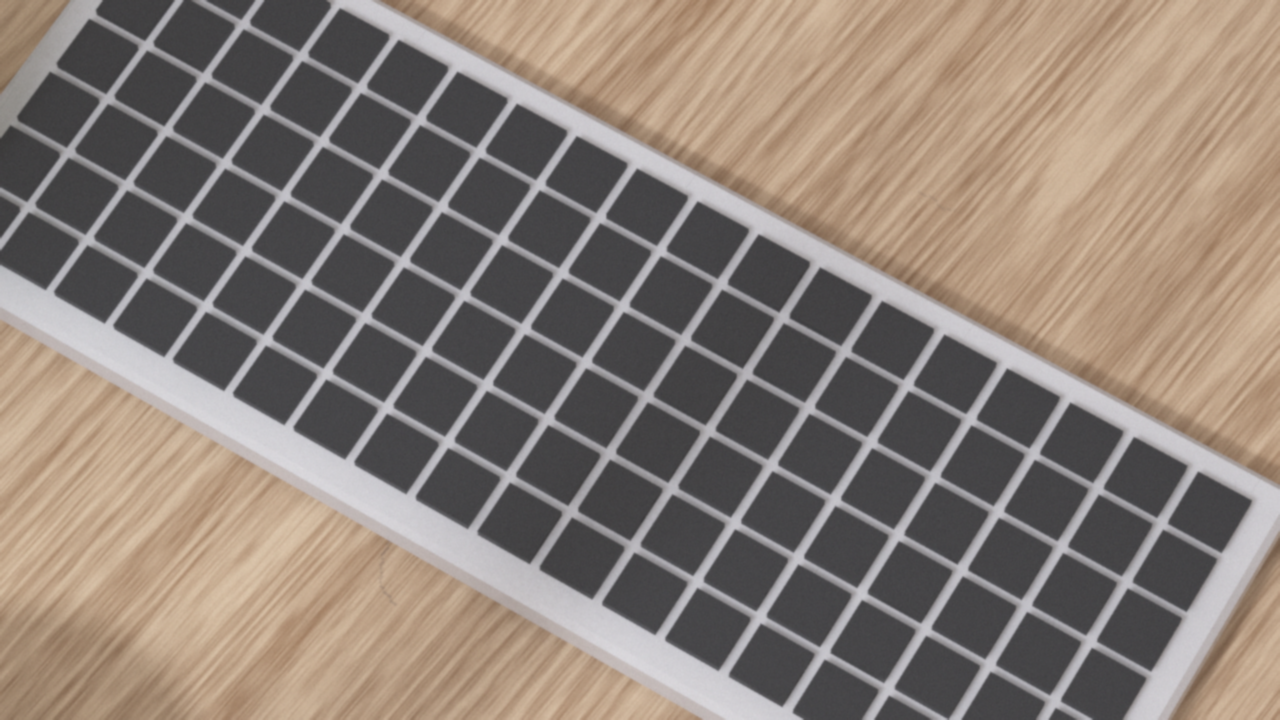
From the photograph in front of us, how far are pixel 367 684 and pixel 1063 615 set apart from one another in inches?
7.12

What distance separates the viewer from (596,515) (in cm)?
117.5

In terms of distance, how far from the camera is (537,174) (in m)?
1.216

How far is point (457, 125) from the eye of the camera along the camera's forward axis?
122.1cm

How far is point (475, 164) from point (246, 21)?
0.078 m

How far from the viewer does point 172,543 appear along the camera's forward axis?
1.191 meters

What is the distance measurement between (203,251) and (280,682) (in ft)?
0.391

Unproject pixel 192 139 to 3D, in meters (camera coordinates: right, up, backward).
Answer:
(-0.121, 0.060, -1.222)

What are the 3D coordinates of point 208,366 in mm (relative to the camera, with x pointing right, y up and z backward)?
(-114, -2, -1193)

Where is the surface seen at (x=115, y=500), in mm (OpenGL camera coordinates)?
(-139, -37, -1197)

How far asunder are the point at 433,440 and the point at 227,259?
0.252 feet

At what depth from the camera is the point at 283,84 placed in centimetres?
123.0

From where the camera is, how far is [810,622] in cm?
116.2

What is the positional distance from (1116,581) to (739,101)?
17.6 cm

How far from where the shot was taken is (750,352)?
1.193 m

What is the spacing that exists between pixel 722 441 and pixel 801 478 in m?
0.023

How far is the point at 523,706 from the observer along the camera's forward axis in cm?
117.2

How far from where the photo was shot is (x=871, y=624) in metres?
1.162
